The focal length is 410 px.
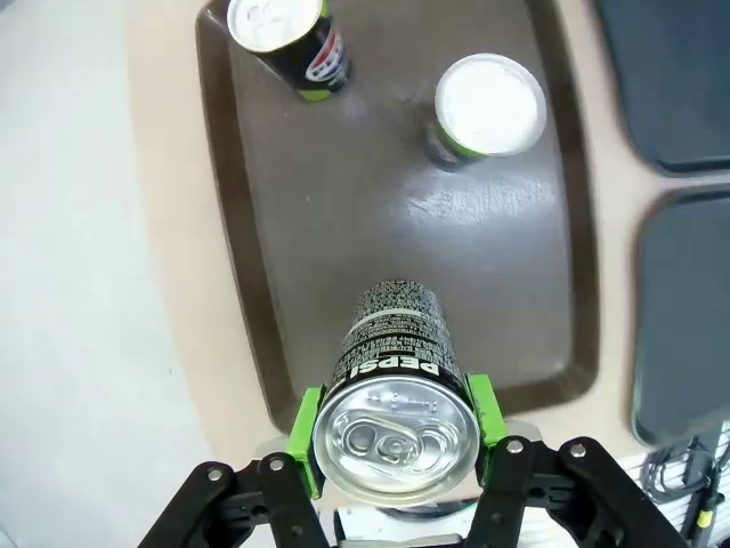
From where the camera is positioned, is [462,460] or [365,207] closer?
[462,460]

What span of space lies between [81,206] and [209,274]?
16.3 centimetres

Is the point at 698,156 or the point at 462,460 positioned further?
the point at 698,156

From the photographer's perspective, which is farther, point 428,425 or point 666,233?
point 666,233

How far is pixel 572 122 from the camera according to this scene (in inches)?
10.83

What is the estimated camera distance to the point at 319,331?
1.133 feet

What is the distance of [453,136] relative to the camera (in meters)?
0.188

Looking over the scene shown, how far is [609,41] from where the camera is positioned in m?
0.263

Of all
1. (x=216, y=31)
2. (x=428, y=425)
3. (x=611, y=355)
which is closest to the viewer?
(x=428, y=425)

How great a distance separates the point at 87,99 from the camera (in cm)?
30.3

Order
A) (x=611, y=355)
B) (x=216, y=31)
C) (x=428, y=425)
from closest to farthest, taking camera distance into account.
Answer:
(x=428, y=425) → (x=216, y=31) → (x=611, y=355)

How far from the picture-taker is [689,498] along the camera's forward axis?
558mm

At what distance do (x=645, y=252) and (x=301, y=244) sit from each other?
299mm

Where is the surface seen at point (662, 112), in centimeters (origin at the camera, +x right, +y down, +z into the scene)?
(25.5, -16.1, 27.5)

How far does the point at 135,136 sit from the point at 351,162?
0.663 ft

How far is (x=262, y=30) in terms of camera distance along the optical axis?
0.177 m

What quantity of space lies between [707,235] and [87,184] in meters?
0.603

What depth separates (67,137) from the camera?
0.314 meters

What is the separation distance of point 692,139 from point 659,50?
0.087 meters

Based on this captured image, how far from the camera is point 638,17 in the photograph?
25.3cm

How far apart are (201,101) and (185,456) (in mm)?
360

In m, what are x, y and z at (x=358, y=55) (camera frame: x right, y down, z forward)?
(-0.011, -0.186, 0.283)

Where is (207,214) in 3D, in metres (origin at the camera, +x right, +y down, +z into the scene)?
(-0.141, -0.069, 0.326)
